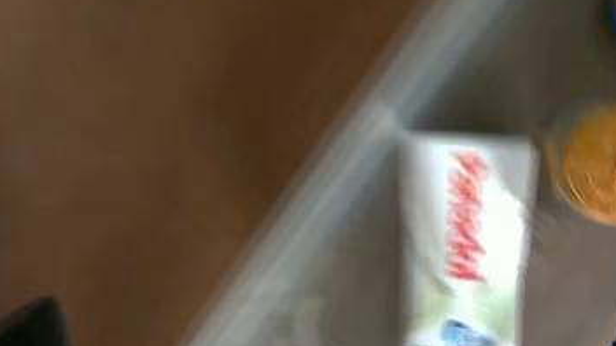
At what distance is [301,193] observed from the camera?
0.28m

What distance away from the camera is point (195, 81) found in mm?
296

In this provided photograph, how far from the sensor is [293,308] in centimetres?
28.6

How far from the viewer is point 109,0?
30.9cm

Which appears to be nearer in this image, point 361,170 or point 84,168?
point 361,170

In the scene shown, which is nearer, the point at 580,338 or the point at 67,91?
the point at 580,338

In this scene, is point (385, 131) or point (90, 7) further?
point (90, 7)

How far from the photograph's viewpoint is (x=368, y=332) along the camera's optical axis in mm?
275

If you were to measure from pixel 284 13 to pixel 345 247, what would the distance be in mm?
119

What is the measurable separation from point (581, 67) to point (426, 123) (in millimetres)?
73

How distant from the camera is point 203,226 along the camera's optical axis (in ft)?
0.98

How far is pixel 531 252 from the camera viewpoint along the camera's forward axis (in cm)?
25.0

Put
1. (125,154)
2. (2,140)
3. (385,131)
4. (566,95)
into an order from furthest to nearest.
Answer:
1. (2,140)
2. (125,154)
3. (385,131)
4. (566,95)

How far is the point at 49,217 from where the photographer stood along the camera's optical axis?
327 mm

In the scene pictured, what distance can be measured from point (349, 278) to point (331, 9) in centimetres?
13.0

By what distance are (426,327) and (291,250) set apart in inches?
3.24

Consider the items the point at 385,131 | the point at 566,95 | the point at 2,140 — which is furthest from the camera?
the point at 2,140

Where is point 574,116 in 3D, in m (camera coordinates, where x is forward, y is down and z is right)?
(0.241, -0.025, 0.117)

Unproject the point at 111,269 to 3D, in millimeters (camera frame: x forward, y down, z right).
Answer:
(317, 51, -105)

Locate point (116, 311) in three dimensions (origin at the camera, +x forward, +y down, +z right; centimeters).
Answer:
(31.7, 7.3, -10.1)

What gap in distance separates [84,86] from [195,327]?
0.14m

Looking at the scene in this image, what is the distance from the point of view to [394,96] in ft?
0.87
